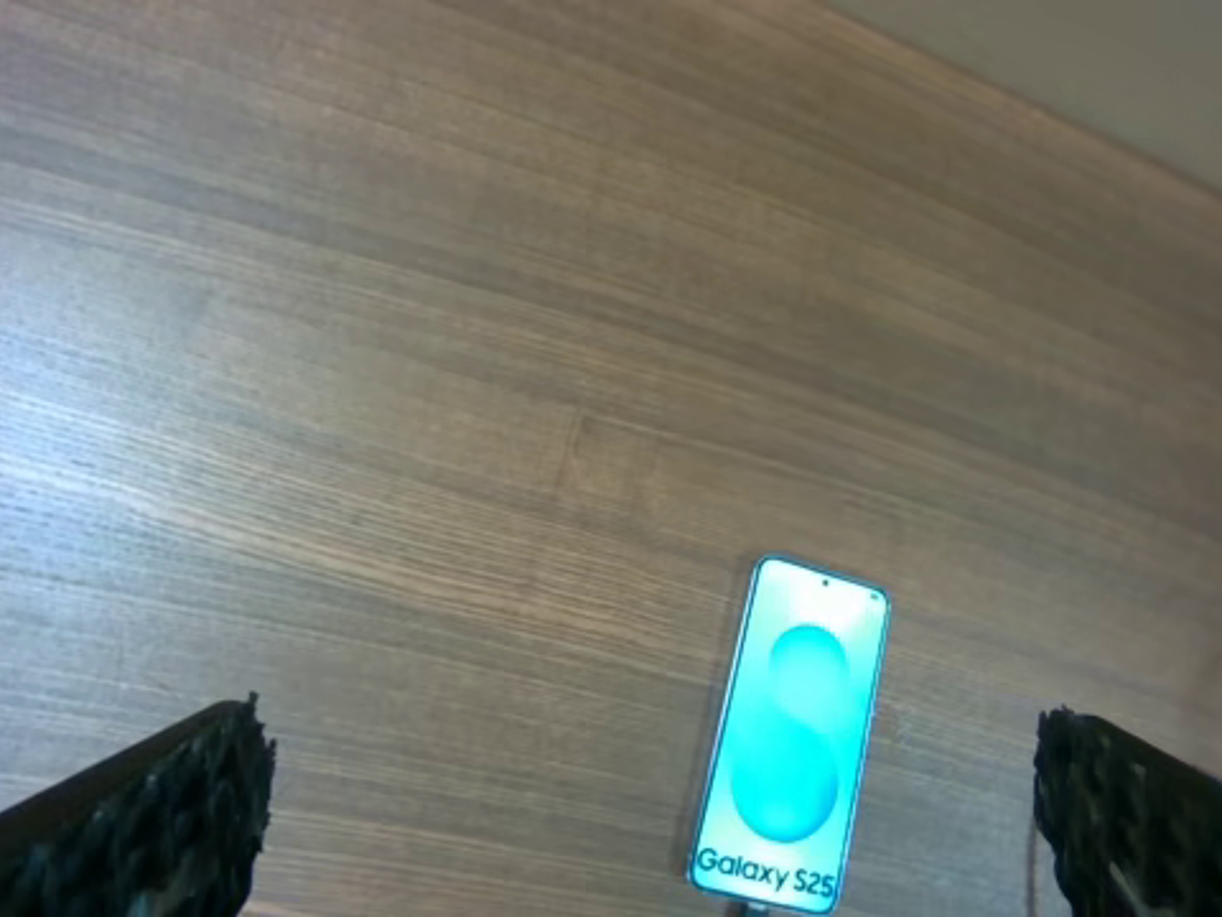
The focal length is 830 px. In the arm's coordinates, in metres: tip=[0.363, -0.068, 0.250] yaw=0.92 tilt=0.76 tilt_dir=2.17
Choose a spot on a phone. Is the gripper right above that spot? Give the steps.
Phone: at (800, 696)
Going straight down, the gripper lands at: (484, 694)
Gap right in the image ≈ 0.141 m
Gap up in the image ≈ 0.000 m
Image right, in the arm's axes = (cos(yaw), sin(yaw)) = (cos(0.92), sin(0.92)) = (0.606, 0.796)
Image up, in the arm's axes = (-sin(yaw), cos(yaw)) = (-0.796, 0.606)
Move = gap right × image right + gap up × image up = 0.141 × (0.606, 0.796) + 0.000 × (-0.796, 0.606) = (0.085, 0.112) m
Goal = tip + move = (0.363, -0.068) + (0.085, 0.112) = (0.448, 0.044) m
Distance to move = √(0.085² + 0.112²) = 0.141 m
Lined up (within 0.02 m)? 0.141 ≥ 0.02, so no
